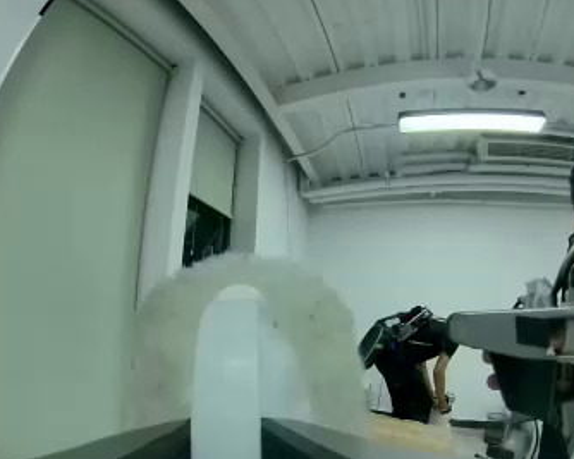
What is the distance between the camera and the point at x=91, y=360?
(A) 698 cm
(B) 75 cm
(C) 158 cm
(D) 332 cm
B

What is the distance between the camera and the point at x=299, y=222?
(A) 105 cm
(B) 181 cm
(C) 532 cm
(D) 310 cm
D

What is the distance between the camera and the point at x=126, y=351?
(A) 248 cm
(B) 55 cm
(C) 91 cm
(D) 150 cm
C

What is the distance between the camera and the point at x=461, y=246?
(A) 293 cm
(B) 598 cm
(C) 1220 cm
A

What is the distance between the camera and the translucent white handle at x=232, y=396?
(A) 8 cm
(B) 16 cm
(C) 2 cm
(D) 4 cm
A

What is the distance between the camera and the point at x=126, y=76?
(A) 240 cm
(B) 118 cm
B

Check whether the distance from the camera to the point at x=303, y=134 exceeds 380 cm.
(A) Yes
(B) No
B

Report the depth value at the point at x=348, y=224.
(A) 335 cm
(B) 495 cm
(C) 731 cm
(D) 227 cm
A

